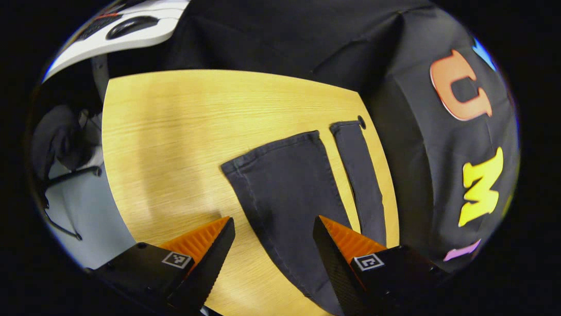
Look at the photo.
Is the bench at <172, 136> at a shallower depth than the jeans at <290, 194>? yes
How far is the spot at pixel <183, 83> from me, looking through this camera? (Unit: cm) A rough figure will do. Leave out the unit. 17
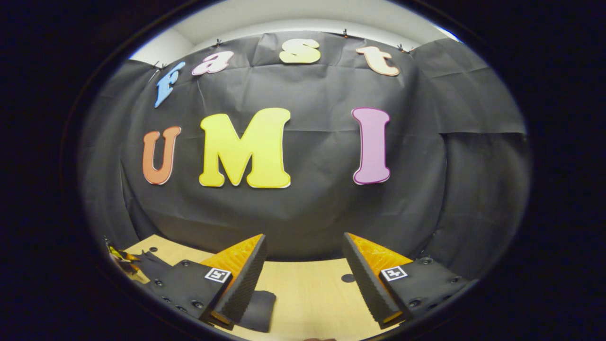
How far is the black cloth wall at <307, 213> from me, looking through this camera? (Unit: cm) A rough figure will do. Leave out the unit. 56
